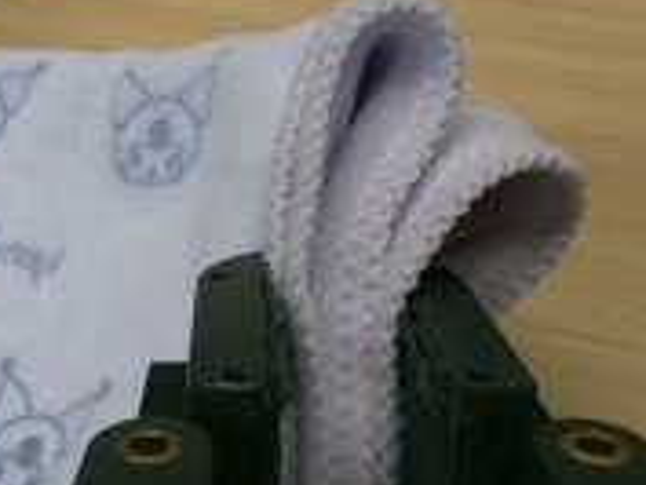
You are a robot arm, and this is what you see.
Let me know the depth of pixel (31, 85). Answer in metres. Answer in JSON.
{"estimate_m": 0.158}
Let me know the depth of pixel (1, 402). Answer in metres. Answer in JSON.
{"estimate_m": 0.118}
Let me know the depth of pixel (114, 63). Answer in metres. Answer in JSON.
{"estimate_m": 0.151}
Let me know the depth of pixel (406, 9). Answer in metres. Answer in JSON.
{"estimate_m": 0.094}
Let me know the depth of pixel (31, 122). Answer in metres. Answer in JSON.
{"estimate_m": 0.154}
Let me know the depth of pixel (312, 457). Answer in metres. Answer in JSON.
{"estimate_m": 0.086}
